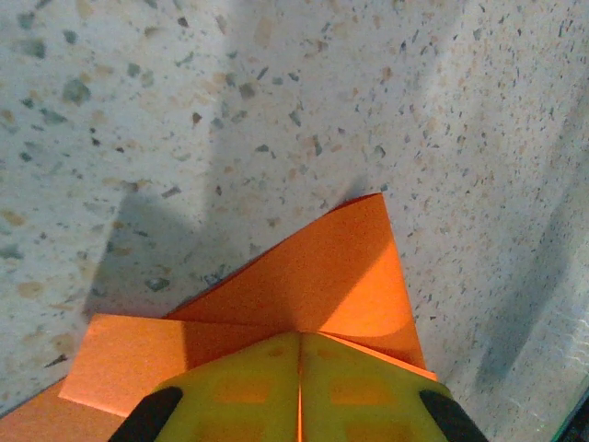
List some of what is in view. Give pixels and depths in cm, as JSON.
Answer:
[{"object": "paper", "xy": [322, 267], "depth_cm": 9.0}]

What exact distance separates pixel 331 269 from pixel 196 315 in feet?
0.117

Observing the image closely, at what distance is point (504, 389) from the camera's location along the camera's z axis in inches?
8.14

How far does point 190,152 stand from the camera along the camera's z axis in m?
0.066

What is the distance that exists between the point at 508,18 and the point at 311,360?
0.125m

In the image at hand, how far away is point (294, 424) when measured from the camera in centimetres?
5.5

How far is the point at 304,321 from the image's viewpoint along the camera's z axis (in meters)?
0.091

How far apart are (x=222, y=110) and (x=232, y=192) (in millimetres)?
16

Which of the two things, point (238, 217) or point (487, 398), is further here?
point (487, 398)

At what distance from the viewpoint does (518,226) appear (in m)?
0.162

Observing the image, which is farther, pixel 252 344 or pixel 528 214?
pixel 528 214

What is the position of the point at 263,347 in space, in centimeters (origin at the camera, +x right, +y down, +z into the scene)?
(-0.7, 2.8, 8.0)

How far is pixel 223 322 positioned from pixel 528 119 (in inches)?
5.62

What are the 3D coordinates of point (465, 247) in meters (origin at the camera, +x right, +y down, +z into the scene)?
(0.066, 0.010, 0.137)

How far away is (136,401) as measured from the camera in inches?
2.69

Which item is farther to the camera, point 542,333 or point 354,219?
point 542,333

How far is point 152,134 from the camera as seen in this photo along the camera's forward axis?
61 mm

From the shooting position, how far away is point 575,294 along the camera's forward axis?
25.0 centimetres
